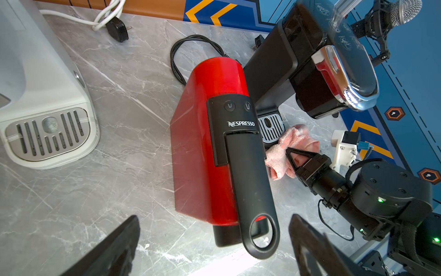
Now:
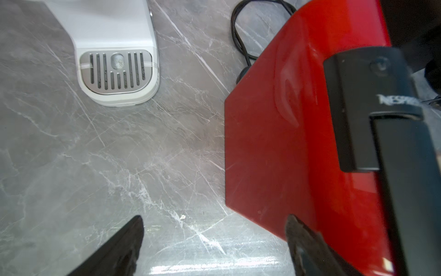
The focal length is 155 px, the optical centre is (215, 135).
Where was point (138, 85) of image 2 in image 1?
[78, 142]
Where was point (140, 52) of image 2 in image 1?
[74, 110]
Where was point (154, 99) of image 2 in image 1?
[97, 148]
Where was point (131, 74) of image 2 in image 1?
[67, 132]
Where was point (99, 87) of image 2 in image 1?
[34, 154]
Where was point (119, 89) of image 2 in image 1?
[57, 151]
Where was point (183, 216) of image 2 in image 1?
[147, 245]
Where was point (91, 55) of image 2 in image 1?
[18, 125]
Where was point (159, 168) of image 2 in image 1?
[115, 210]
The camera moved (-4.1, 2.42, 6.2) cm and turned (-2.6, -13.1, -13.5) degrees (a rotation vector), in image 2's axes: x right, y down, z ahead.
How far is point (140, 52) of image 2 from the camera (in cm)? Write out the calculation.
Match in image 1: (74, 110)
Lens distortion: small, but non-square pixels can throw off triangulation
Estimated depth ≈ 25.4 cm
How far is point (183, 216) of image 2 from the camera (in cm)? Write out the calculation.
Match in image 1: (147, 245)
Lens distortion: small, but non-square pixels can throw off triangulation
Estimated depth ≈ 23.8 cm
